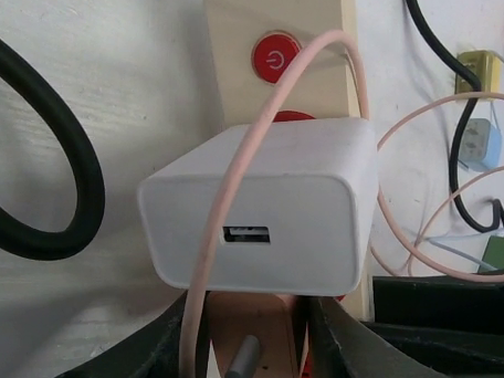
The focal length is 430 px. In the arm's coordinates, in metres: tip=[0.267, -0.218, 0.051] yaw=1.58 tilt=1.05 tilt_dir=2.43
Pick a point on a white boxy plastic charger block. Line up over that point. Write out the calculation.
White boxy plastic charger block: pixel (294, 235)
Spot straight below the gripper: (186, 265)
Offset right in the picture ≈ -0.031 m (measured parallel to the ground, though from here the point appears right of the landing spot)
Offset up in the picture ≈ 0.026 m
Picture right, in the arm's axes = (cos(yaw), sin(yaw)) = (cos(1.58), sin(1.58)) = (-0.009, 1.000)
Picture up, in the arm's axes = (-sin(yaw), cos(yaw)) = (-1.000, -0.009)
Move = offset right · picture right + offset up · picture up = -0.031 · (-0.009, 1.000) + 0.026 · (-1.000, -0.009) = (-0.026, -0.031) m
Goal = tip + move = (0.267, -0.218) + (-0.026, -0.031) = (0.241, -0.249) m
Distance to move = √((-0.026)² + (-0.031)²) = 0.040 m
Lined up already (within 0.02 m)? 0.040 ≥ 0.02, so no
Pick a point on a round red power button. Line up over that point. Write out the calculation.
Round red power button: pixel (276, 50)
Spot straight below the gripper: (186, 265)
Offset right in the picture ≈ 0.001 m
Offset up in the picture ≈ 0.077 m
Picture right, in the arm's axes = (cos(yaw), sin(yaw)) = (cos(1.58), sin(1.58)) = (-0.009, 1.000)
Picture up, in the arm's axes = (-sin(yaw), cos(yaw)) = (-1.000, -0.009)
Move = offset right · picture right + offset up · picture up = 0.001 · (-0.009, 1.000) + 0.077 · (-1.000, -0.009) = (-0.077, 0.000) m
Goal = tip + move = (0.267, -0.218) + (-0.077, 0.000) = (0.190, -0.218) m
Distance to move = √((-0.077)² + 0.000²) = 0.077 m
Lined up already (within 0.02 m)? 0.077 ≥ 0.02, so no
